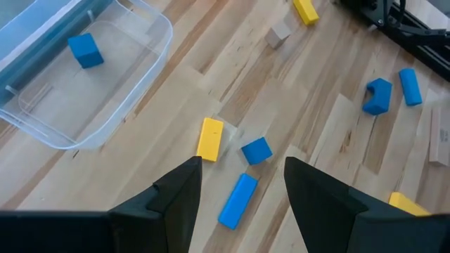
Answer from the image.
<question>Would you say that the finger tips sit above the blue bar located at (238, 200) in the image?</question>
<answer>Yes.</answer>
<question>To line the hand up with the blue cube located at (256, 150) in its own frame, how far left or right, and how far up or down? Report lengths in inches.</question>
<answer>The sideways and vertical offset from the gripper's axis to the blue cube located at (256, 150) is 1.3 inches to the right and 3.4 inches down.</answer>
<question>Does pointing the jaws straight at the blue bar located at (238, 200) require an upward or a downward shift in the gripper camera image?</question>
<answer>The gripper should go down.</answer>
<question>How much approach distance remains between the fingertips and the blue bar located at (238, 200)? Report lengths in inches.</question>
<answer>About 6.7 inches along the axis.</answer>
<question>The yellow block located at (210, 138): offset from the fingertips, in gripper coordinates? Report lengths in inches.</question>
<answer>Go 1.3 inches to the left, 2.8 inches down and 8.3 inches forward.</answer>
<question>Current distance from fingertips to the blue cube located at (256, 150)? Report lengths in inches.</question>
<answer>About 8.8 inches straight-line.</answer>
